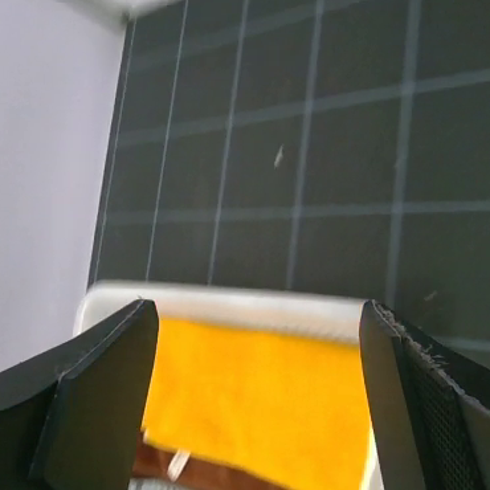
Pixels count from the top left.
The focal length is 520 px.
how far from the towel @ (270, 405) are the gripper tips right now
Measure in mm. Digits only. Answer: 300
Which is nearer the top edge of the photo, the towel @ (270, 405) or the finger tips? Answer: the finger tips
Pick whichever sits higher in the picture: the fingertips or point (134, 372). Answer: the fingertips
